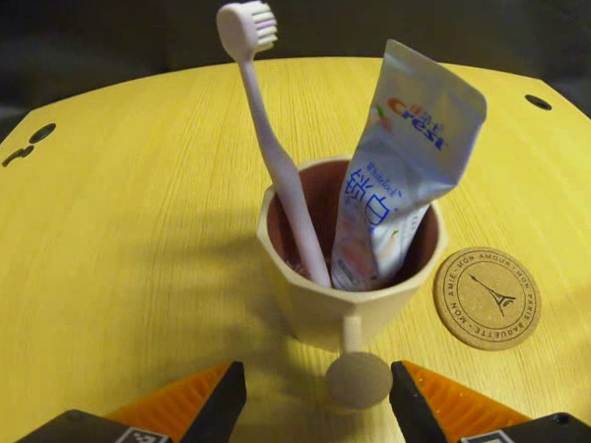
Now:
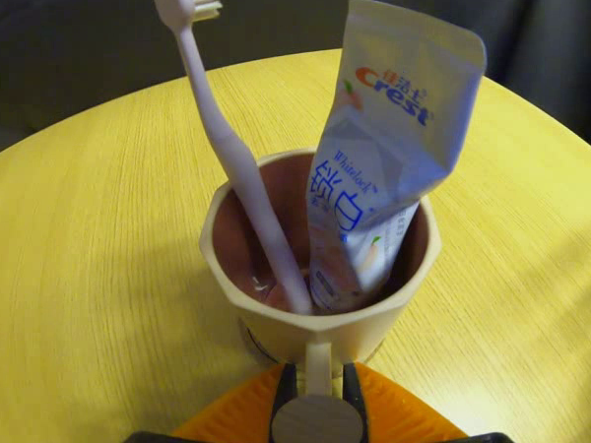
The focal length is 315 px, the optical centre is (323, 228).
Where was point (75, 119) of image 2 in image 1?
[225, 69]
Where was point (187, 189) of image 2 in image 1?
hidden
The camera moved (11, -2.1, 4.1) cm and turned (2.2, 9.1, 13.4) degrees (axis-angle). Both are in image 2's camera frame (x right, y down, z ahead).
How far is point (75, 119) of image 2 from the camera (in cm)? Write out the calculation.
Same point in image 1: (225, 69)
Lens distortion: too large to triangulate
Depth ≈ 34.5 cm
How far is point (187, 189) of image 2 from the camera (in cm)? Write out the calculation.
Same point in image 1: hidden, so can't triangulate
Depth ≈ 24.4 cm
